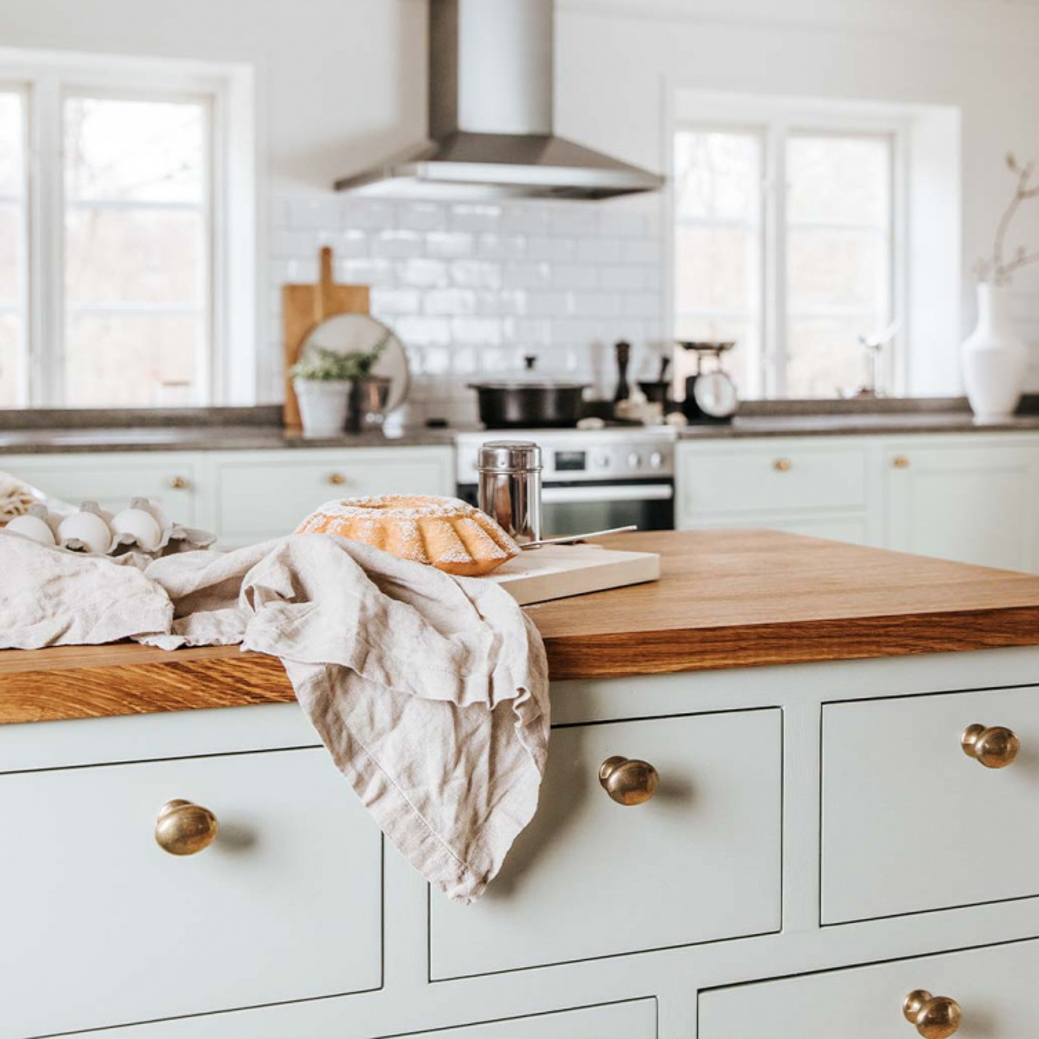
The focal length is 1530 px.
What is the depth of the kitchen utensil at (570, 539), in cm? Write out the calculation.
Edges: (519, 548), (638, 529)
Physical span ~ 14.0 cm
Span in the image = sqrt((638 - 519)**2 + (548 - 529)**2) = 121 px
Depth = focal length * physical span / span in the image = 1530 * 14.0 / 121 = 177.0 cm
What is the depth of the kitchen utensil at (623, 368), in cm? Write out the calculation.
Edges: (621, 340), (619, 403)
Physical span ~ 22.0 cm
Span in the image = sqrt((621 - 619)**2 + (403 - 340)**2) = 63 px
Depth = focal length * physical span / span in the image = 1530 * 22.0 / 63 = 534.3 cm
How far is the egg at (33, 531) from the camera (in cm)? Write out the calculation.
Edges: (6, 524), (55, 541)
Physical span ~ 5.2 cm
Span in the image = sqrt((55 - 6)**2 + (541 - 524)**2) = 52 px
Depth = focal length * physical span / span in the image = 1530 * 5.2 / 52 = 153.0 cm
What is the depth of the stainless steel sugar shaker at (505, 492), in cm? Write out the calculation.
Edges: (519, 440), (519, 544)
Physical span ~ 11.9 cm
Span in the image = 544 - 440 = 104 px
Depth = focal length * physical span / span in the image = 1530 * 11.9 / 104 = 175.1 cm
